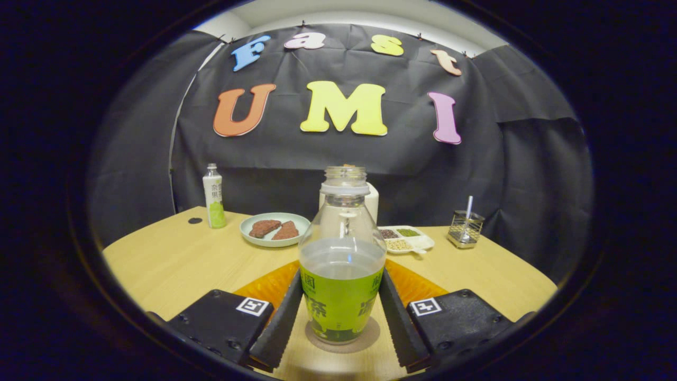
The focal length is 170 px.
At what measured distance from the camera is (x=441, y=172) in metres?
0.62

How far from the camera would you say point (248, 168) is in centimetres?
59.2

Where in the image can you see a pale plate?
(248, 233)

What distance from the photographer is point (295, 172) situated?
60.6 centimetres

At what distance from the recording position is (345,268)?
0.09 metres

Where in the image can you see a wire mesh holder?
(465, 228)

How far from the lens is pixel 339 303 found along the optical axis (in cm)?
9.0

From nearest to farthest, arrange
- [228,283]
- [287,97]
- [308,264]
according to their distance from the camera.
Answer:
[308,264]
[228,283]
[287,97]

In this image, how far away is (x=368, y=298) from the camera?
0.10 meters

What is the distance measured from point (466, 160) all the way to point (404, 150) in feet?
1.10

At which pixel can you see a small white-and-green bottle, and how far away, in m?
(213, 196), 0.378 m

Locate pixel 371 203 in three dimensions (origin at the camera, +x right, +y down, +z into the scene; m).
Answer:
(0.055, 0.022, 0.335)

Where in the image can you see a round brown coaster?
[365,338]

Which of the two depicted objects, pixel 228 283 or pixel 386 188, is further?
pixel 386 188

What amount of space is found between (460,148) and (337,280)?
80.5cm

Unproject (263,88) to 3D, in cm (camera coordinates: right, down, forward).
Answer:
(-36.1, -54.4, 55.5)

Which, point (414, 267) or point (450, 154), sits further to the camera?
point (450, 154)

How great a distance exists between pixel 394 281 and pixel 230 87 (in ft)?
3.31

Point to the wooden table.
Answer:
(175, 264)

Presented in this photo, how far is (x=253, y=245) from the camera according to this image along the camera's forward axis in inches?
13.98

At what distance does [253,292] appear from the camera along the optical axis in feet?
0.26

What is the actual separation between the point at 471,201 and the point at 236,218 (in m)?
0.79

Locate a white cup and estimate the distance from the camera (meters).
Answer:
[373, 203], 0.338 meters
